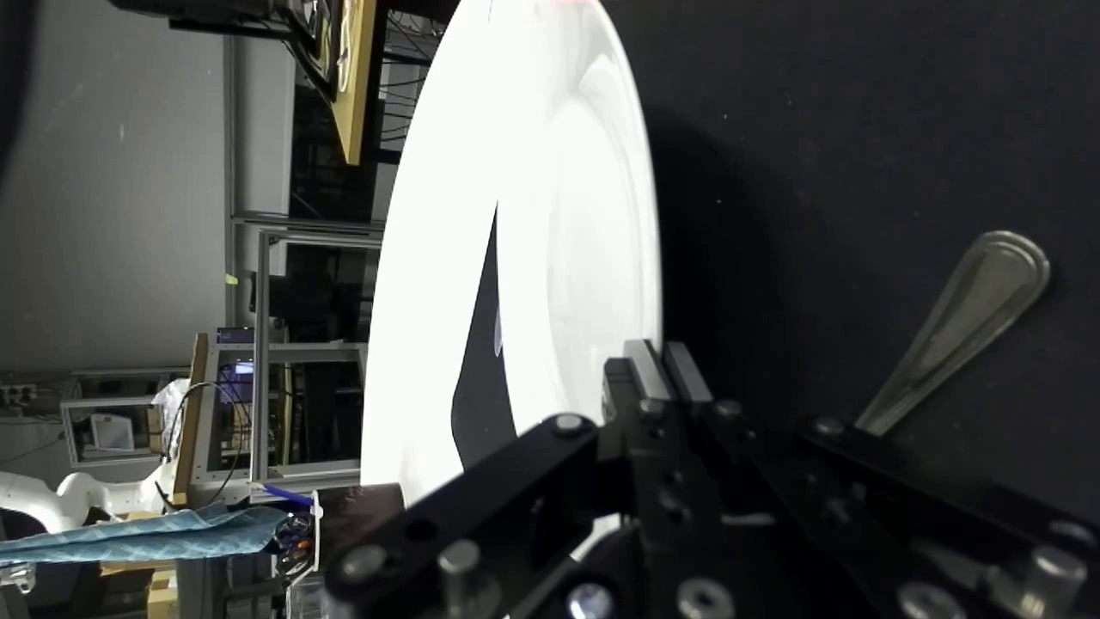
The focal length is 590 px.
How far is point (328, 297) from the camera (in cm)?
391.5
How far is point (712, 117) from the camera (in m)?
0.23
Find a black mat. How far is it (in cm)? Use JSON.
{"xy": [860, 129], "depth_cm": 17.0}
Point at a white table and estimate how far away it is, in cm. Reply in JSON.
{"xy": [422, 302], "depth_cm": 64.3}
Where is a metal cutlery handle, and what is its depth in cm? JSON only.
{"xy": [951, 327], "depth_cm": 14.5}
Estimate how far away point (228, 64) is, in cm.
356.8
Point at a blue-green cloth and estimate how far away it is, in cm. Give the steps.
Location: (146, 536)
Endpoints: (143, 520), (146, 561)
Apparent span = √((146 - 143)² + (561 - 520)²) = 41 px
Actual span ≈ 9.8 cm
Depth = focal length · actual span / apparent span = 590 · 9.8 / 41 = 141.0 cm
